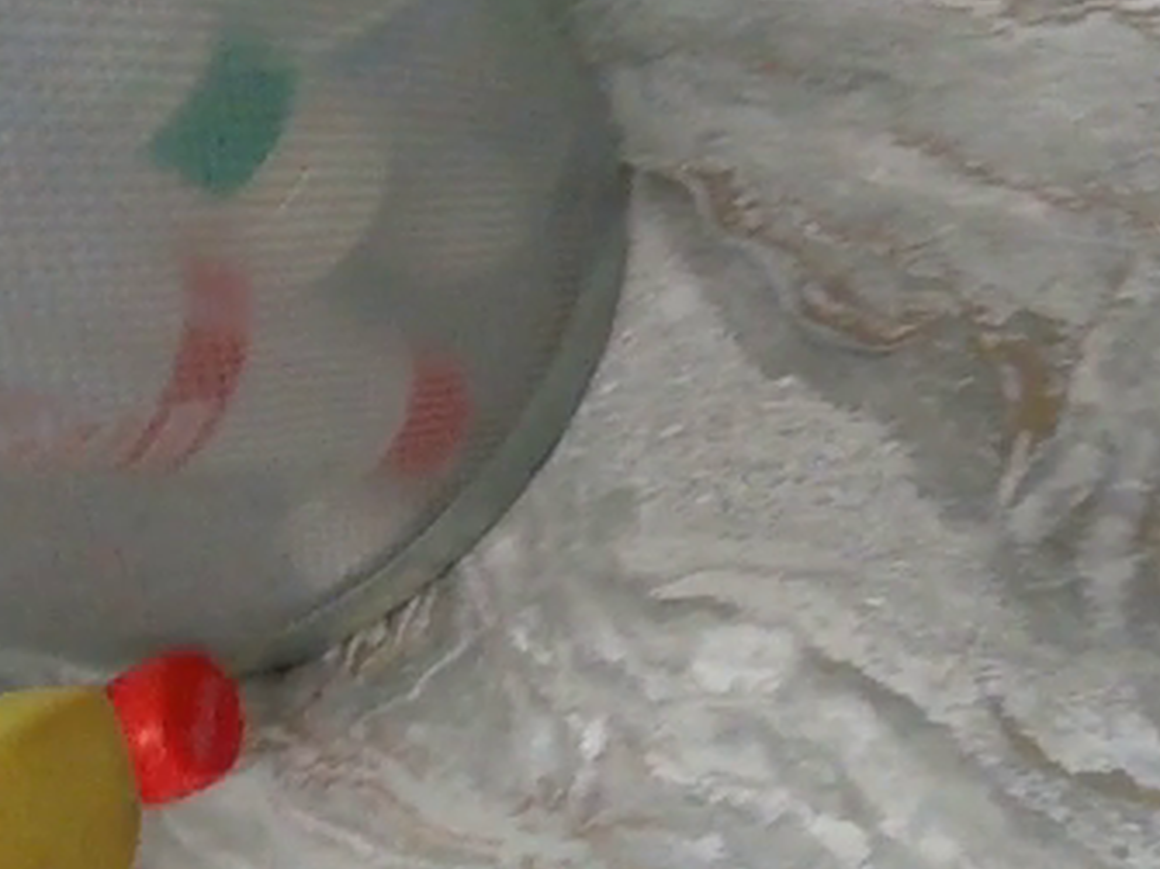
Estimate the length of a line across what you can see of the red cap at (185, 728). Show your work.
Physical span ≈ 2.9 cm
Endpoints: (164, 654), (203, 787)
Apparent span = √((203 - 164)² + (787 - 654)²) = 139 px
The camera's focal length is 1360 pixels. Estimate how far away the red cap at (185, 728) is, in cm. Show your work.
Distance from the camera = focal length · physical span / apparent span = 1360 · 2.9 / 139 = 28.4 cm
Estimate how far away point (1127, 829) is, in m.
0.245
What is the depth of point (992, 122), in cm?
33.6
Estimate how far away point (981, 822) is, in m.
0.254
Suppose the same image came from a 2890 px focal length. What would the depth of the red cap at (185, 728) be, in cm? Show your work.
Distance from the camera = focal length · physical span / apparent span = 2890 · 2.9 / 139 = 60.3 cm
